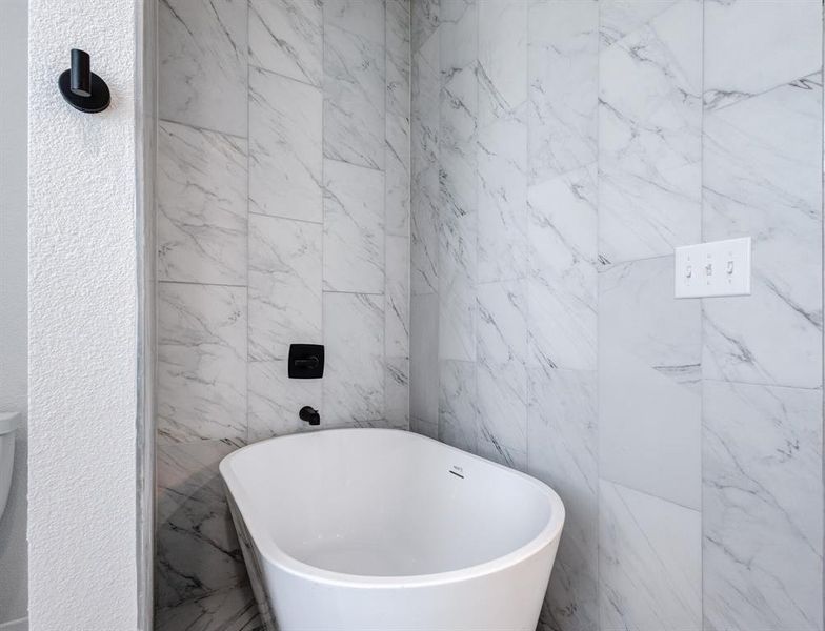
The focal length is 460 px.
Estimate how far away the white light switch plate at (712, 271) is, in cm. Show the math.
Edges: (673, 267), (751, 267)
Actual size ≈ 17.3 cm
Apparent size = 751 − 673 = 78 px
Depth = focal length × actual size ÷ apparent size = 460 × 17.3 ÷ 78 = 102.0 cm
